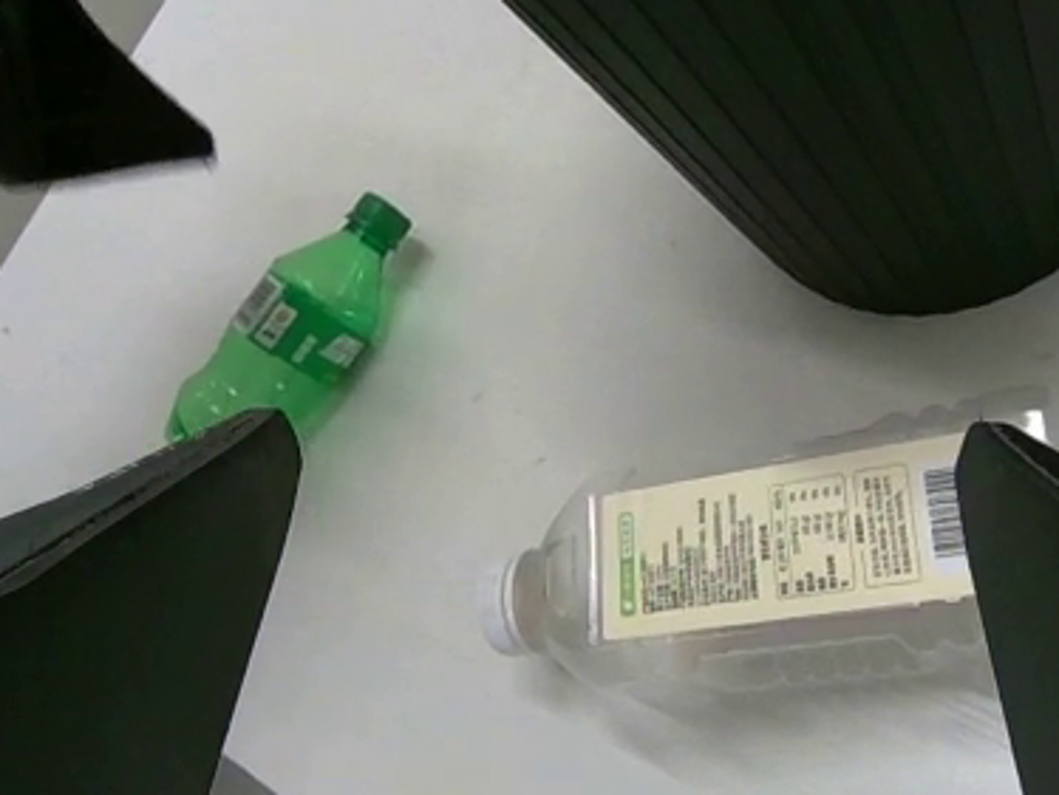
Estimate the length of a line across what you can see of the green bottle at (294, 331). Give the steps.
Physical span ≈ 6.3 cm
Edges: (247, 297), (350, 372)
Apparent span = √((350 − 247)² + (372 − 297)²) = 127 px
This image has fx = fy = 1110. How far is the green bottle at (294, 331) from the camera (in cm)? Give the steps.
Distance from the camera = focal length × physical span / apparent span = 1110 × 6.3 / 127 = 55.1 cm
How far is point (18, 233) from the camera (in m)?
0.82
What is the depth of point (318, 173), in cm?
67.8
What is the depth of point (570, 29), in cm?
30.2
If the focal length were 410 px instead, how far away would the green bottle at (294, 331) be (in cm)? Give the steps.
Distance from the camera = focal length × physical span / apparent span = 410 × 6.3 / 127 = 20.3 cm
